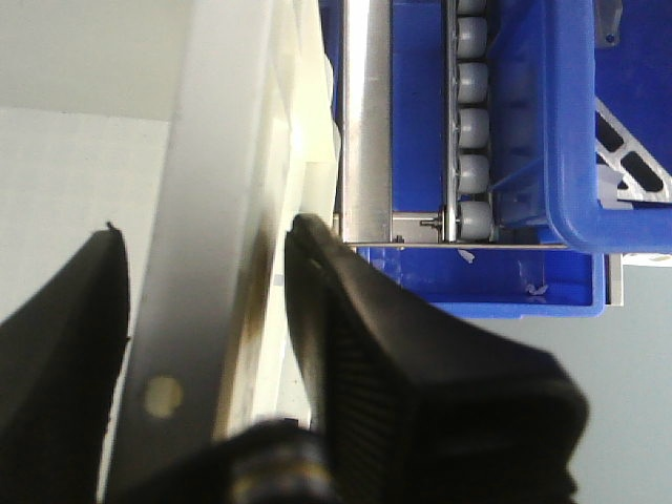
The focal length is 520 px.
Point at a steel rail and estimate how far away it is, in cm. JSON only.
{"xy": [362, 117], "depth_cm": 36.4}
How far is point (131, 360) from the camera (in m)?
0.08
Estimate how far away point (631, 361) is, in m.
1.01
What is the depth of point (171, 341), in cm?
8.1
